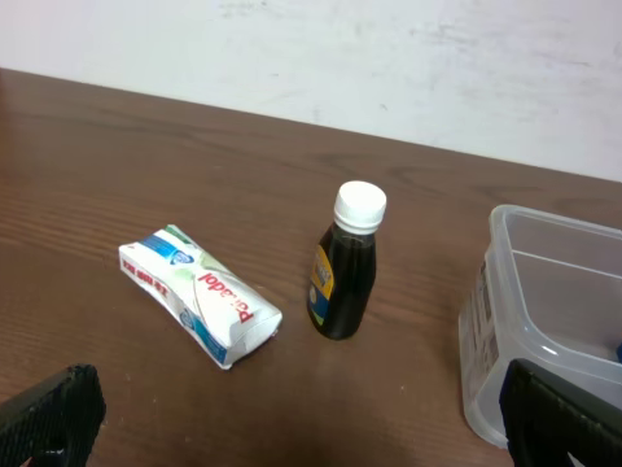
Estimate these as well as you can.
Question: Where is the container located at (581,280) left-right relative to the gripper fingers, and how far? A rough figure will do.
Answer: Should be 0.21 m right.

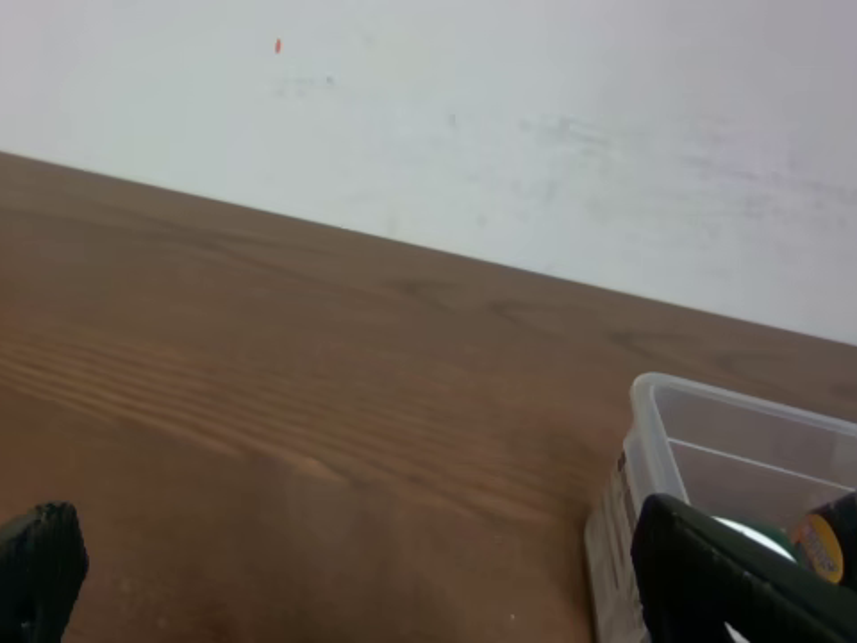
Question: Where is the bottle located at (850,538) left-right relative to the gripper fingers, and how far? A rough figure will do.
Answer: Should be 0.21 m right.

